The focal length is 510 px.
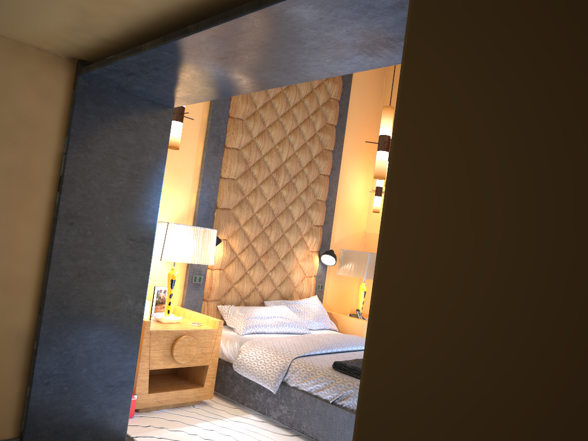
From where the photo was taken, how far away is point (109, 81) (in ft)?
8.91

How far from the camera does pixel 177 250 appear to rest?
395 centimetres

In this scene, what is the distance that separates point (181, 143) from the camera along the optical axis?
15.0 ft

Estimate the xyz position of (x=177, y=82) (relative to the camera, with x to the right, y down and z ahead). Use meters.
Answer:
(-0.59, -0.75, 2.57)

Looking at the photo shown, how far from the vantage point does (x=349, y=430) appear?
335cm

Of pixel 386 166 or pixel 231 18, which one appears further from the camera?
pixel 386 166

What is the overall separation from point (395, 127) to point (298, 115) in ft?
16.5

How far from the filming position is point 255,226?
5114mm

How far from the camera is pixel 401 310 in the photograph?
50cm

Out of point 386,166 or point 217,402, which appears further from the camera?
point 217,402

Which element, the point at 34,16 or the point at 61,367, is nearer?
the point at 34,16

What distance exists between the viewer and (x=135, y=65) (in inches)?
94.1

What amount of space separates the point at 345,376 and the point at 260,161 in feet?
8.01

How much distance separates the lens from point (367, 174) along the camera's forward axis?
650cm

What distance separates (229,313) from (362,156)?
2.77 m

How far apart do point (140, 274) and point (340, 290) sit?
3608mm

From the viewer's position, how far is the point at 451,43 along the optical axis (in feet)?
1.64

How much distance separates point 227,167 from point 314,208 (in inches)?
50.3

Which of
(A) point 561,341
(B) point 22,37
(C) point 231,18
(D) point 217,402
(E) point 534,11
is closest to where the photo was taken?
(A) point 561,341

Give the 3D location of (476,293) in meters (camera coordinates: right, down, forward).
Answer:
(0.16, 0.06, 0.45)

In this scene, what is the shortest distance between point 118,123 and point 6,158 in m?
0.61

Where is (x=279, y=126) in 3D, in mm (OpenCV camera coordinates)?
(-151, -1084, 5250)

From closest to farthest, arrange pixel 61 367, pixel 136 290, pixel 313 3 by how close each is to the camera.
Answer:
pixel 313 3 → pixel 61 367 → pixel 136 290
